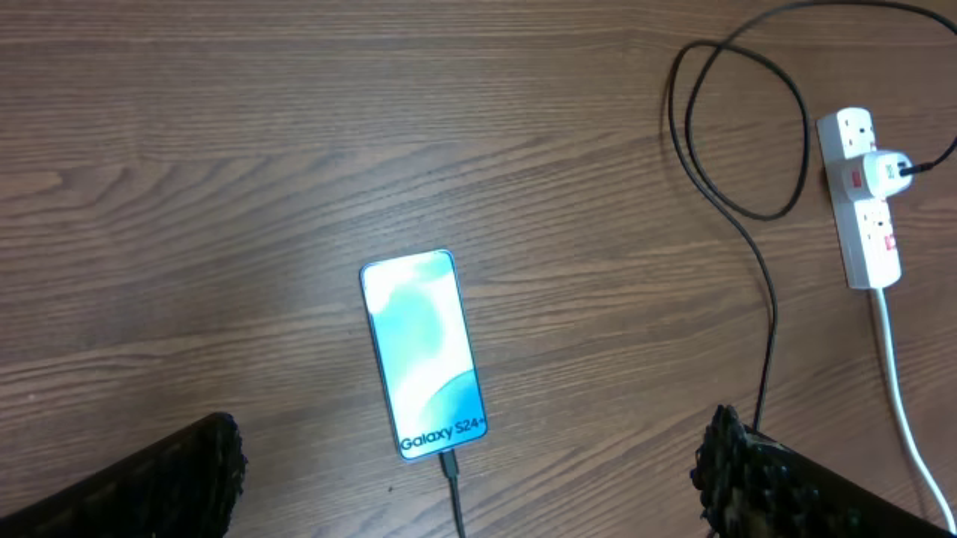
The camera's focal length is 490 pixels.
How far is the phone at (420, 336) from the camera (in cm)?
39.2
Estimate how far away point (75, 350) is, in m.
0.322
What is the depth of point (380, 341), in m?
0.379
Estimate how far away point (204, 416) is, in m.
0.344
